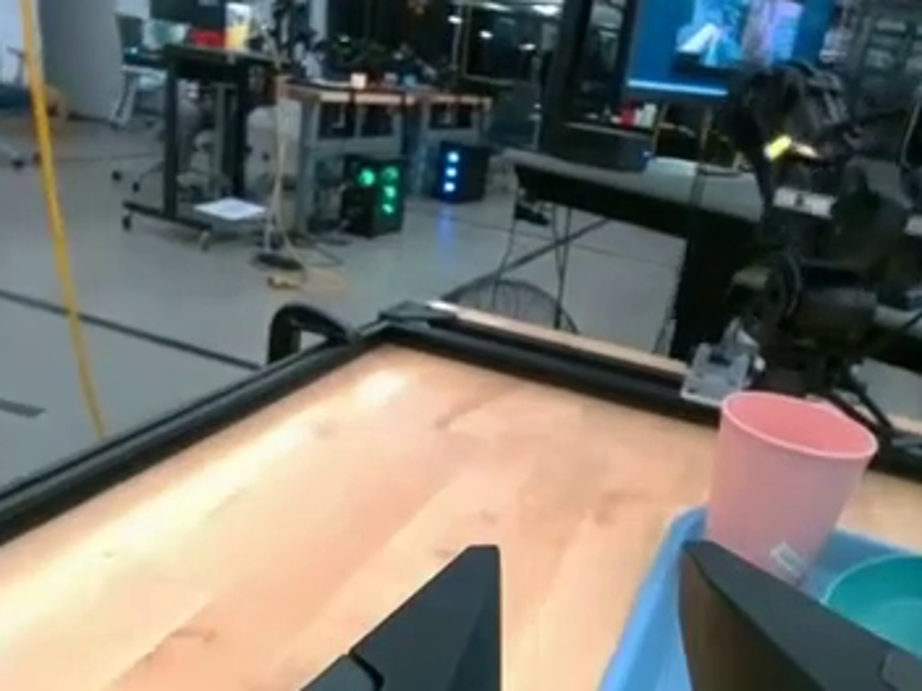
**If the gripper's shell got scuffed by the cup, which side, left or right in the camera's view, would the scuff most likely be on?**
Right.

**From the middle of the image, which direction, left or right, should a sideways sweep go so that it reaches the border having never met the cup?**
Left.

